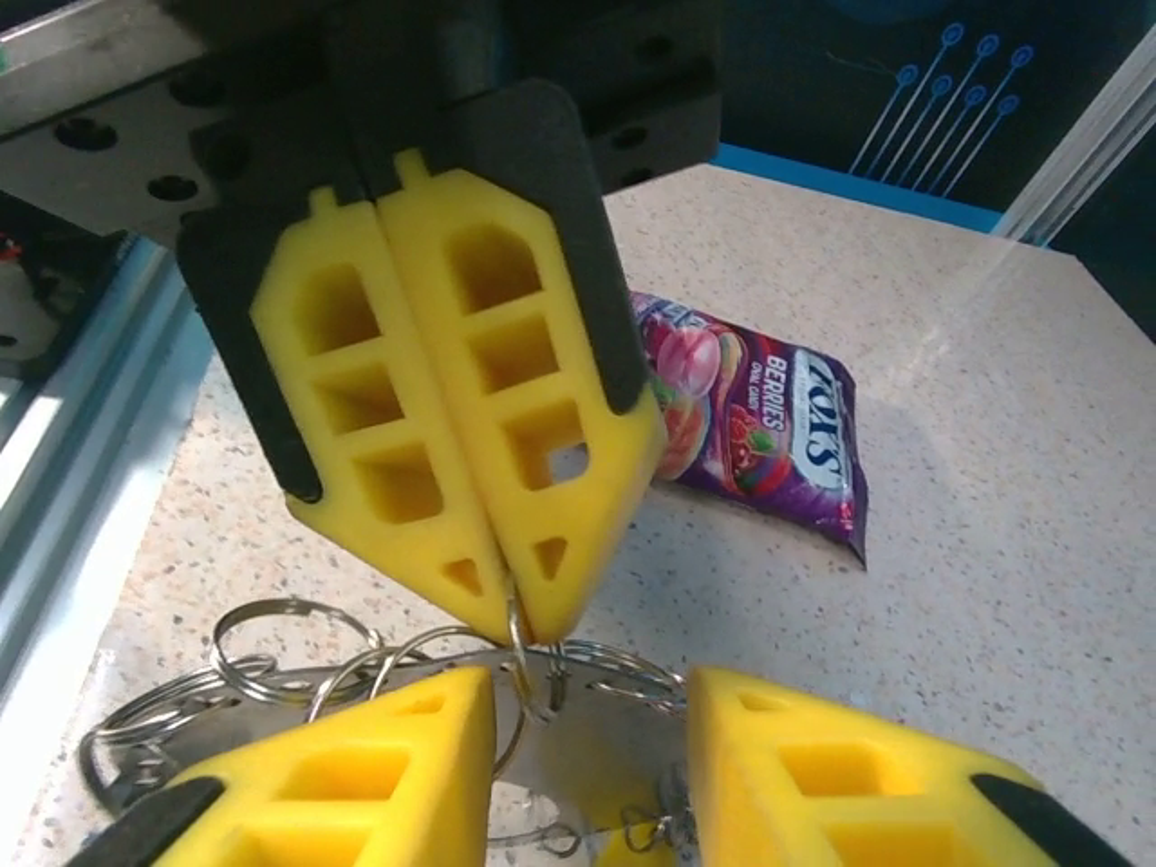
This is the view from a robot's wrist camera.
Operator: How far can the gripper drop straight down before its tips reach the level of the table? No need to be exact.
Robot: about 6 inches
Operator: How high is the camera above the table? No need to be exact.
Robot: about 10 inches
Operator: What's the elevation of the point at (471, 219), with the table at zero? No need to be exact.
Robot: about 8 inches
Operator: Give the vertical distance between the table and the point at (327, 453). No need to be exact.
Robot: about 7 inches
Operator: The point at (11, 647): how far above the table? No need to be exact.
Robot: about 0 inches
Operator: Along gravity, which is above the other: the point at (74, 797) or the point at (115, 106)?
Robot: the point at (115, 106)
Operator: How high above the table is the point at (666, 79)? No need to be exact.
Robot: about 8 inches
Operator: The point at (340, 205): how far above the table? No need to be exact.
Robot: about 8 inches
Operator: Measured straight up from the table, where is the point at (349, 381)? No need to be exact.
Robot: about 7 inches
